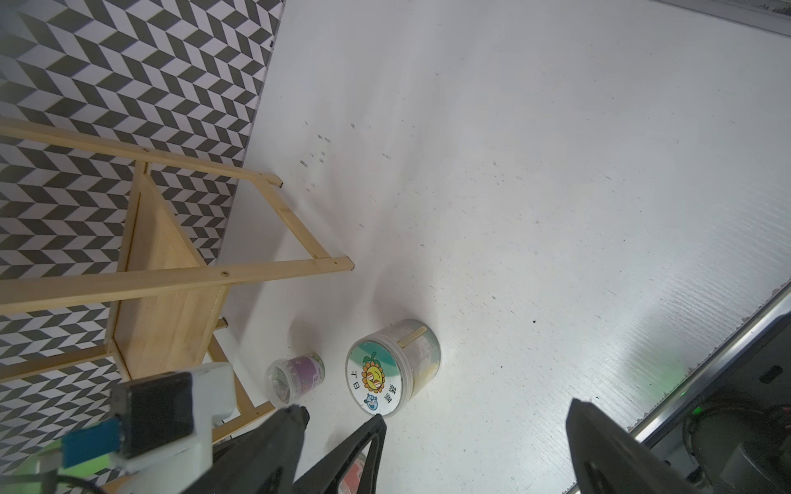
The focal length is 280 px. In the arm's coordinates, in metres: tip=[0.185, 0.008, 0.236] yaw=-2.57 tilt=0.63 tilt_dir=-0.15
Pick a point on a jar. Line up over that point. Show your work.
Jar: pixel (387, 373)
Where the gripper would land: (518, 297)
Offset right in the image ≈ -0.109 m
Offset up in the image ≈ -0.070 m
Image right, in the arm's axes = (cos(yaw), sin(yaw)) = (cos(-2.57), sin(-2.57)) = (-0.841, -0.541)
Image up, in the arm's axes = (-sin(yaw), cos(yaw)) = (0.541, -0.841)
Move = offset right · image right + offset up · image up = -0.109 · (-0.841, -0.541) + (-0.070) · (0.541, -0.841) = (0.054, 0.118) m
Target = tip + move = (0.185, 0.008) + (0.054, 0.118) = (0.239, 0.126) m
Distance to move = √(0.054² + 0.118²) = 0.130 m
Lined up to begin with (within 0.02 m)? 0.130 ≥ 0.02, so no
